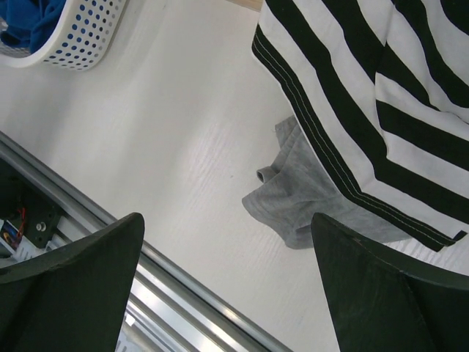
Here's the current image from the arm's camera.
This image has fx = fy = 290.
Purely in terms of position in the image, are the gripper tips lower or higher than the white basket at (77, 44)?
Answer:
lower
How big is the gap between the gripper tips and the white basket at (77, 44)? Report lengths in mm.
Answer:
324 millimetres
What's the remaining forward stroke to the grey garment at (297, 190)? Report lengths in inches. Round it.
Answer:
4 inches
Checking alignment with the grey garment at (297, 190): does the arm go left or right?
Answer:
right
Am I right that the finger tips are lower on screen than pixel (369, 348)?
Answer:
no
